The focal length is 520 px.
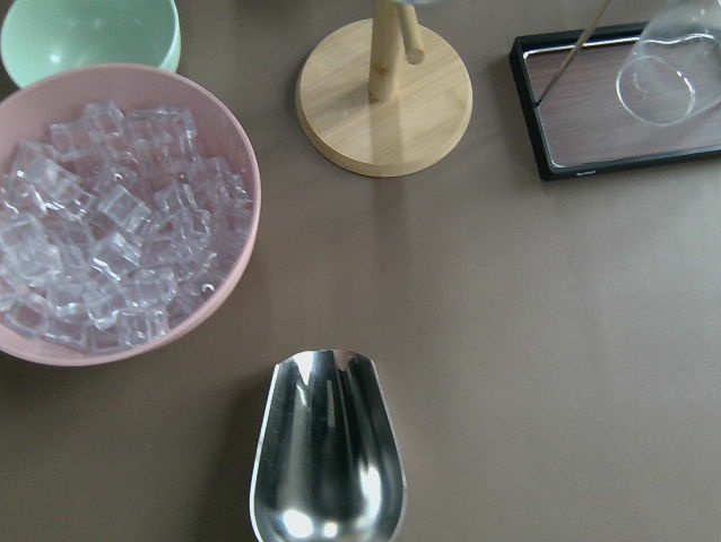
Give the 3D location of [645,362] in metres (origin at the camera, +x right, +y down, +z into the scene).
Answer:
(0.236, 0.076, 0.431)

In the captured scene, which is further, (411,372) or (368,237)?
(368,237)

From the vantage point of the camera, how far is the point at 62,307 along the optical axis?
378 millimetres

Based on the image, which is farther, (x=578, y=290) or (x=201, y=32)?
(x=201, y=32)

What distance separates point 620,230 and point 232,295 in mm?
347

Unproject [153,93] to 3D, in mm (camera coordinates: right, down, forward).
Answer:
(-162, -139, 408)

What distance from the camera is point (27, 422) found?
0.41 m

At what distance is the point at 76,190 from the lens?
413 millimetres

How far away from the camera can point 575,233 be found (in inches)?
18.25

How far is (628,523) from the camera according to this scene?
0.40 meters

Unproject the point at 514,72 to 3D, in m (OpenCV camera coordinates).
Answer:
(0.151, -0.194, 0.512)

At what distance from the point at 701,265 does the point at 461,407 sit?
24.9 cm

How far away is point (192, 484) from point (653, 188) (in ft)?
1.55

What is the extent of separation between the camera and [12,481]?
1.318 feet

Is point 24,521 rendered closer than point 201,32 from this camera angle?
Yes

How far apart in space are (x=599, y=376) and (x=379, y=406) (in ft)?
0.61

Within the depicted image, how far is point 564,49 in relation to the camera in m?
0.51

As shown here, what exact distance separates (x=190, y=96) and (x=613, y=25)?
42.3 cm

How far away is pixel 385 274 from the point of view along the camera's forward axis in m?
0.45

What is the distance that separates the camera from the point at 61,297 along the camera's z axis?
1.257ft

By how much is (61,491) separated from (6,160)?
0.26 m
